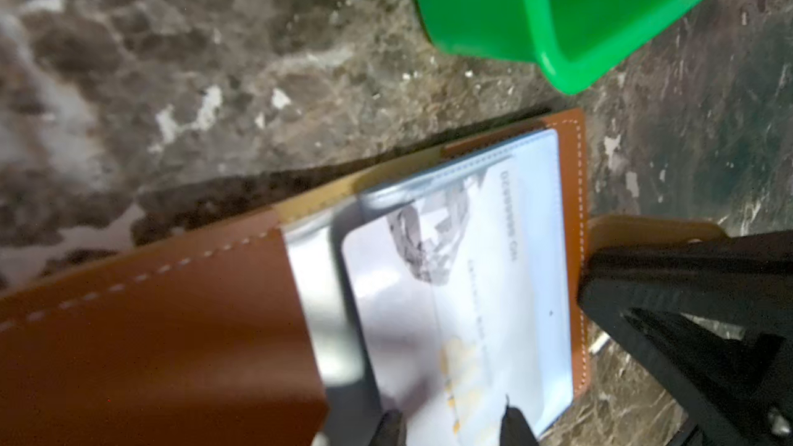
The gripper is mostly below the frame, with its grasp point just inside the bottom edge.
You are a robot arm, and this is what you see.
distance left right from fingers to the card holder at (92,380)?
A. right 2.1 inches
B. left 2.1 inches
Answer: B
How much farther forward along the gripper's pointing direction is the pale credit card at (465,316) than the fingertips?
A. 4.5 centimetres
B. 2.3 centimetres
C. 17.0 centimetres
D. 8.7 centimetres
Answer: B
